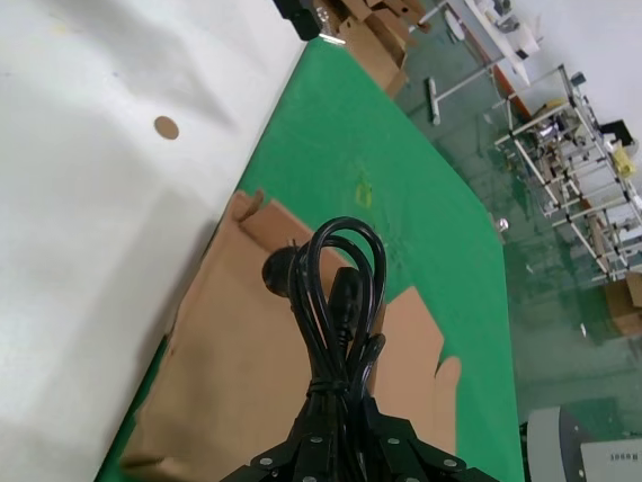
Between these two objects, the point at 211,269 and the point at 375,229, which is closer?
the point at 211,269

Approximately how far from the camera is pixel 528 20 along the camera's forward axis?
2.830 meters

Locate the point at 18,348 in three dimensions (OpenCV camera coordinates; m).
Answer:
(-0.196, 0.070, 0.280)

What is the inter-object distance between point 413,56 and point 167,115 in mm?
3459

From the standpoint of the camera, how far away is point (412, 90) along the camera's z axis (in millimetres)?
3219

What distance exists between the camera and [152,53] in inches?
18.37

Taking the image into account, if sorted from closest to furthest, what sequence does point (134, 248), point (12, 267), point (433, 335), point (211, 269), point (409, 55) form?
point (12, 267)
point (134, 248)
point (211, 269)
point (433, 335)
point (409, 55)

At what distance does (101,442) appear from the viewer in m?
0.293

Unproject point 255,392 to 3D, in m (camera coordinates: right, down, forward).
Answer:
(-0.059, 0.135, 0.388)

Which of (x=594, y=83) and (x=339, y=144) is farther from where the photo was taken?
(x=594, y=83)

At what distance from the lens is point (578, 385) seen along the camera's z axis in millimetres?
3293

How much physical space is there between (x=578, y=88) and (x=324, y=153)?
14.401 ft

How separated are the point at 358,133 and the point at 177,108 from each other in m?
0.323

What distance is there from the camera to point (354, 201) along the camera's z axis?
0.620 m

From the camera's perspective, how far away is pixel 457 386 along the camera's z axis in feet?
2.061

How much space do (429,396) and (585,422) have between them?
3269 millimetres

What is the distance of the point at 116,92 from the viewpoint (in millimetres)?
414

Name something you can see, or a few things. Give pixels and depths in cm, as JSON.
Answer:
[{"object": "brown box", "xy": [240, 364], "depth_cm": 38.8}]
